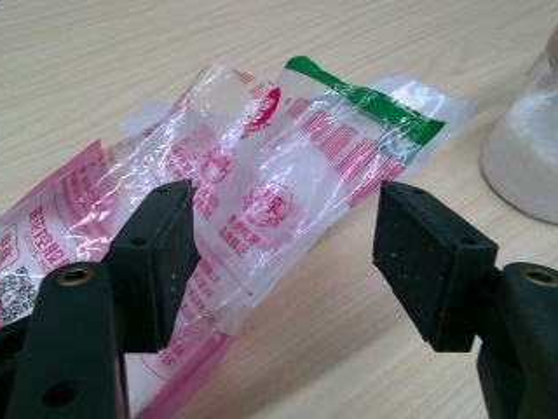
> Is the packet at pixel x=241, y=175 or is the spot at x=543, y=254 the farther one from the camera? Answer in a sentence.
The spot at x=543, y=254 is the more distant one.
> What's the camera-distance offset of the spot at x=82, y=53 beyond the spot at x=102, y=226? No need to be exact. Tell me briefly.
Roughly 0.16 metres.
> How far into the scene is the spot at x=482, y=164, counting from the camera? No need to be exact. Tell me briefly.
Depth: 0.24 metres.
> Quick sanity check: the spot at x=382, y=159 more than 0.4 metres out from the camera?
no
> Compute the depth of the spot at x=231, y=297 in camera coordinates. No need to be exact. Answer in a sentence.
Its depth is about 0.14 metres.
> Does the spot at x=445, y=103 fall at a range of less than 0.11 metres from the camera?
no
